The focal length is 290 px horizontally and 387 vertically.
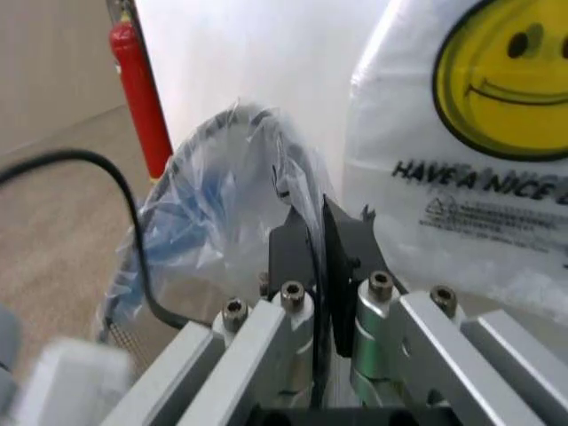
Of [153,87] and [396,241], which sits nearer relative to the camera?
[396,241]

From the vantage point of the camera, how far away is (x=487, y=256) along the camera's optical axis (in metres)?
0.315

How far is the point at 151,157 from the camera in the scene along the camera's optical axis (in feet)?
2.848

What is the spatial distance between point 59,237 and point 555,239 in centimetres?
117.2

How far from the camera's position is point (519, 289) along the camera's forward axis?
12.10 inches

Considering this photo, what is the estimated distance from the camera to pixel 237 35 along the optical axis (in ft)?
1.681

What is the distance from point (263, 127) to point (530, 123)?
25.9 centimetres

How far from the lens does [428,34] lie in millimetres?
269

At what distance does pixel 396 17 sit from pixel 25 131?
203.8 cm

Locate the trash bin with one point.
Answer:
[125, 325]

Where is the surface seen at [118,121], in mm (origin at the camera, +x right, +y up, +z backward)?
(-977, 436, -1735)

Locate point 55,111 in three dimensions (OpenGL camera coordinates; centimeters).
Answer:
(-131.0, 46.4, -167.0)

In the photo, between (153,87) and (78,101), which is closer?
(153,87)

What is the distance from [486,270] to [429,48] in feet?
0.632

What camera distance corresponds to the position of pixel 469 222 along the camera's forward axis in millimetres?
313

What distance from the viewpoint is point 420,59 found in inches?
10.96

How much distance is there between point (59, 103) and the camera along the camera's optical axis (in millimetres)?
1673

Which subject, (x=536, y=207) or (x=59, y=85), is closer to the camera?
(x=536, y=207)
